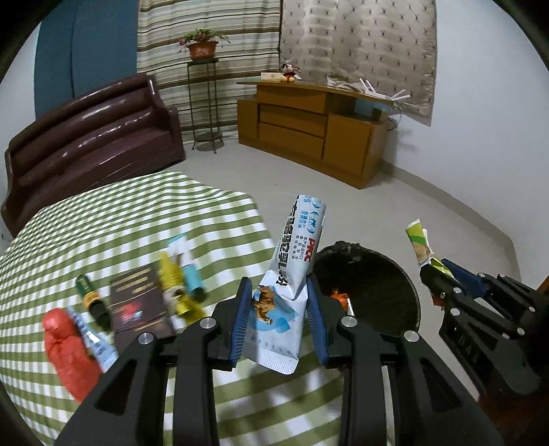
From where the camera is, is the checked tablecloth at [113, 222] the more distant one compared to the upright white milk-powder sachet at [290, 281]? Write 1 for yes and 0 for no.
1
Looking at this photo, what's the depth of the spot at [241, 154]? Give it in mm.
1834 millimeters
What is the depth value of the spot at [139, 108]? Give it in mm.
1542 millimeters
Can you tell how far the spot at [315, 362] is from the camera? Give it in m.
0.136 meters
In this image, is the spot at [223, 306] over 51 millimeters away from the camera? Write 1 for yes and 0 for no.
1
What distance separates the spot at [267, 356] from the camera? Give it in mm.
92 millimeters
